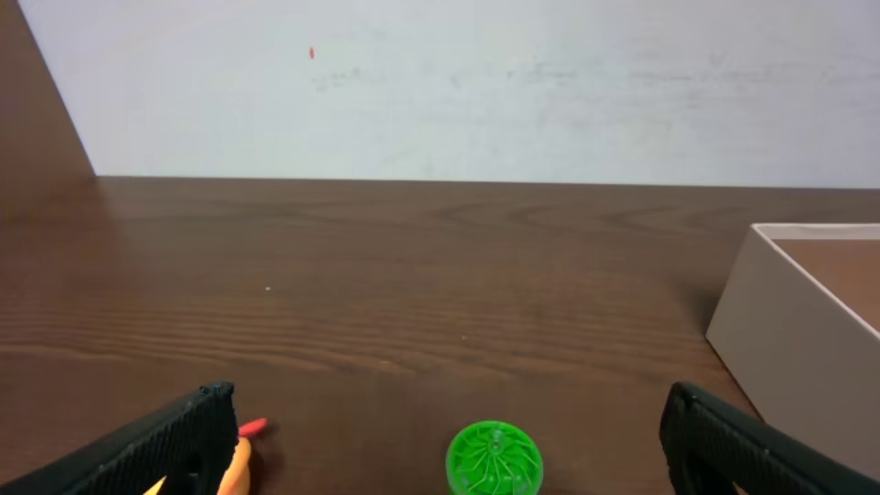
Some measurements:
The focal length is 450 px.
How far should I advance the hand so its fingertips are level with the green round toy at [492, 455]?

9.3 centimeters

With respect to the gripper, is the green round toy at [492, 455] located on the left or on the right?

right

